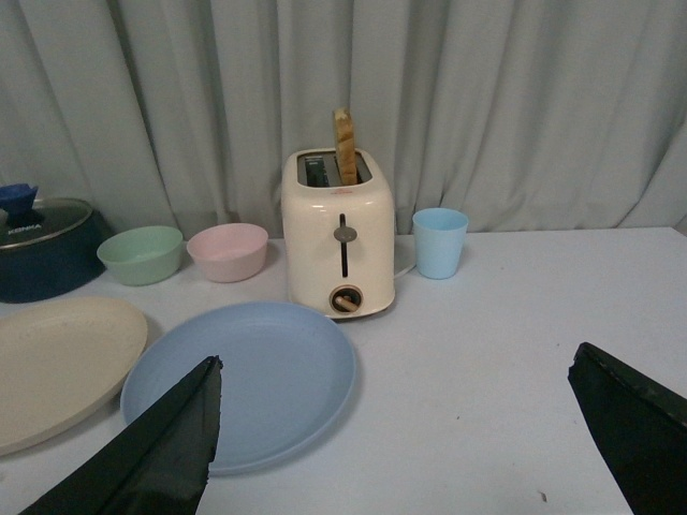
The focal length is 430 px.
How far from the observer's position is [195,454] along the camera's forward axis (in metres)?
0.085

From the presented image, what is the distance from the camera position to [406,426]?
1.309 feet

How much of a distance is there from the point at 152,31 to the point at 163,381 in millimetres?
434

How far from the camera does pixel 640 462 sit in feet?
0.261

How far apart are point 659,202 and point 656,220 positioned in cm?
3.9

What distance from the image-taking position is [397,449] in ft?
1.240

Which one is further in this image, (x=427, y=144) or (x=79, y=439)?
(x=427, y=144)

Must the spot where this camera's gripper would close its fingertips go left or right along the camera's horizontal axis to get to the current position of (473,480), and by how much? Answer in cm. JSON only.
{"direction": "right", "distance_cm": 10.0}

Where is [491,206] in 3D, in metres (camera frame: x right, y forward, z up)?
(0.242, 0.701, 0.092)

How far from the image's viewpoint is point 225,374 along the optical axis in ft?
1.483

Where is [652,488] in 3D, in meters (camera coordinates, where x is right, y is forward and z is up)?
(0.056, 0.078, -0.041)

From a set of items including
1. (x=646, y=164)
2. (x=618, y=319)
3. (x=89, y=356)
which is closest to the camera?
(x=89, y=356)

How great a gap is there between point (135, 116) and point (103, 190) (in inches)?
5.26

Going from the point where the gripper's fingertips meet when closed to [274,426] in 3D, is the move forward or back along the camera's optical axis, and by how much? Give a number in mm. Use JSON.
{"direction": "forward", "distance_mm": 293}

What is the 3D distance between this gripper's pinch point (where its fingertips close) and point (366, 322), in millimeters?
436

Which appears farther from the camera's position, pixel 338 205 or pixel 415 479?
pixel 338 205

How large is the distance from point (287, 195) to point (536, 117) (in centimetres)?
40.0

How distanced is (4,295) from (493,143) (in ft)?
2.379

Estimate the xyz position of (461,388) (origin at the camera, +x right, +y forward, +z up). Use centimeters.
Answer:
(12.0, 43.8, -13.0)

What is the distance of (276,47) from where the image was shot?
555mm

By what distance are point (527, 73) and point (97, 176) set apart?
0.637m

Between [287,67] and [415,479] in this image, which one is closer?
[415,479]

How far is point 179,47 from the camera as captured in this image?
534 millimetres

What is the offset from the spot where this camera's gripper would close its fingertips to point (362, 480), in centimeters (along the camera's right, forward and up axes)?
(0.7, 25.3, -15.8)

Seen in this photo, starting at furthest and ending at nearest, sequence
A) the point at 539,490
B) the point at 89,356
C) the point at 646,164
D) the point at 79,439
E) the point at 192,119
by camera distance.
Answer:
the point at 646,164
the point at 192,119
the point at 89,356
the point at 79,439
the point at 539,490

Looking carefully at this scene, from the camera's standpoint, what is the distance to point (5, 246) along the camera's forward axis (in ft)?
1.755

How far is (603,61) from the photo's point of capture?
1.891ft
